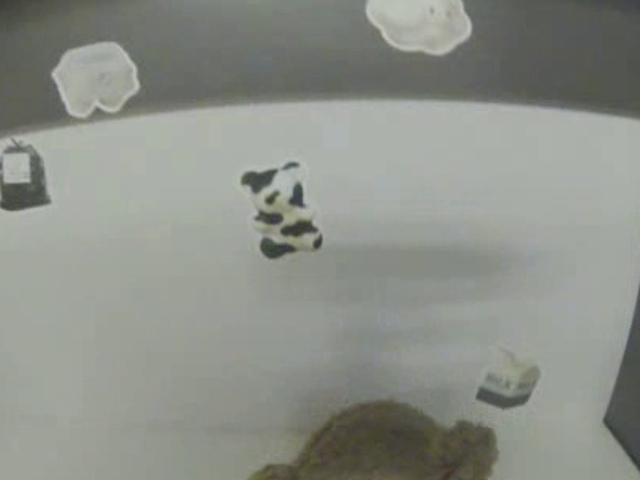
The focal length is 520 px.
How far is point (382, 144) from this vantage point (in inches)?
9.13

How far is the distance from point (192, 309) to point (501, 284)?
0.522ft

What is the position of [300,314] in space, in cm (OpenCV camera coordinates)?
(-1.0, 4.2, 25.2)

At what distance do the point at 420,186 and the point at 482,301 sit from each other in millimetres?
74

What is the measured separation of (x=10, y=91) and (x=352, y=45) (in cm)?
17.5

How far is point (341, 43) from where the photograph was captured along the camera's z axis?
221mm

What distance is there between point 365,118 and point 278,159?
46 millimetres

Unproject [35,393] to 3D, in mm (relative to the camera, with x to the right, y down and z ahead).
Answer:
(-178, 103, 267)

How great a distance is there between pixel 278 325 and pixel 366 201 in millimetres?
83

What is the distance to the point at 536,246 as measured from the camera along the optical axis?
24.2 centimetres

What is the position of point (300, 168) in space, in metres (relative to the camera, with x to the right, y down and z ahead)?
(-0.009, -0.038, 0.235)

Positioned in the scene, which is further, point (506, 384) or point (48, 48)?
point (506, 384)

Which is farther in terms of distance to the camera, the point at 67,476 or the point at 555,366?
the point at 555,366

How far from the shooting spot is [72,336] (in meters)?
0.257

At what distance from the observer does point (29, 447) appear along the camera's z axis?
0.798 feet

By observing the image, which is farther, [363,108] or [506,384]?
[506,384]

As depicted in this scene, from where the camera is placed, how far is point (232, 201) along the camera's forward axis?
23.9 centimetres

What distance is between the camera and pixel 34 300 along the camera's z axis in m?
0.252

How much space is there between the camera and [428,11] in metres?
0.217

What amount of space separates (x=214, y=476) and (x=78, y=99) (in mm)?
231

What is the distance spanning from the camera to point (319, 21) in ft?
0.717
